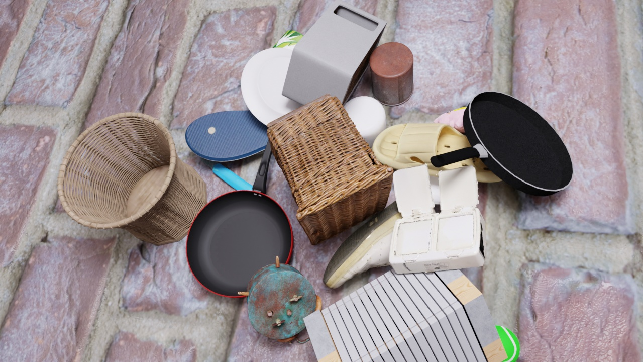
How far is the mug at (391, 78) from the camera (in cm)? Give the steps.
Edge pixels: (391, 42), (391, 106)
True size across the view ≈ 13.4 cm
Size in pixels = 106 − 42 = 64 px
Focal length ≈ 460 px
Depth = focal length × true size / size in pixels = 460 × 13.4 / 64 = 96.3 cm
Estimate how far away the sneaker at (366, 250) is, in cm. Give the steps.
Edge pixels: (322, 278), (400, 217)
True size across the view ≈ 18.0 cm
Size in pixels = √((400 − 322)² + (278 − 217)²) = 99 px
Depth = focal length × true size / size in pixels = 460 × 18.0 / 99 = 83.6 cm
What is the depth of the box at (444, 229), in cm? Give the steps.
Edge pixels: (425, 165), (425, 272)
True size across the view ≈ 17.1 cm
Size in pixels = 272 − 165 = 107 px
Depth = focal length × true size / size in pixels = 460 × 17.1 / 107 = 73.5 cm
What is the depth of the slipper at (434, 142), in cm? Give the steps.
Edge pixels: (378, 160), (498, 177)
True size across the view ≈ 22.7 cm
Size in pixels = √((498 − 378)² + (177 − 160)²) = 121 px
Depth = focal length × true size / size in pixels = 460 × 22.7 / 121 = 86.3 cm
